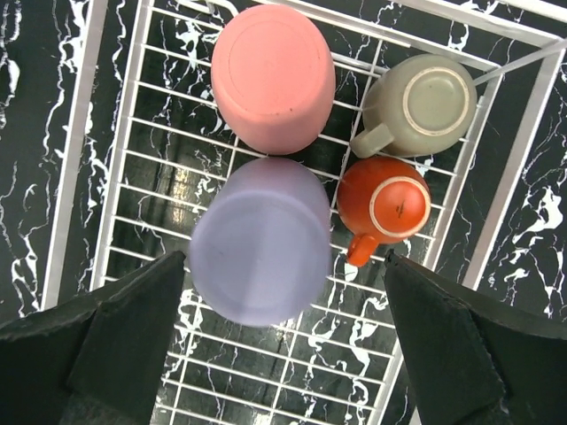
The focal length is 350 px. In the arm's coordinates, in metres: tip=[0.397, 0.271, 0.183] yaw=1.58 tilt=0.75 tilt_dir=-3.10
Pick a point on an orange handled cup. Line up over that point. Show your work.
Orange handled cup: at (383, 197)
Spot straight below the gripper: (282, 261)
Offset right in the image ≈ 0.058 m
Offset up in the image ≈ 0.022 m
Image right, in the arm's axes = (cos(yaw), sin(yaw)) = (cos(1.58), sin(1.58)) = (-0.009, 1.000)
Image up, in the arm's axes = (-sin(yaw), cos(yaw)) = (-1.000, -0.009)
Move = offset right × image right + offset up × image up = 0.058 × (-0.009, 1.000) + 0.022 × (-1.000, -0.009) = (-0.023, 0.058) m
Goal = tip + move = (0.397, 0.271) + (-0.023, 0.058) = (0.374, 0.329) m
Length of the move = √((-0.023)² + 0.058²) = 0.062 m
Lined up to begin with (within 0.02 m)? 0.062 ≥ 0.02, so no
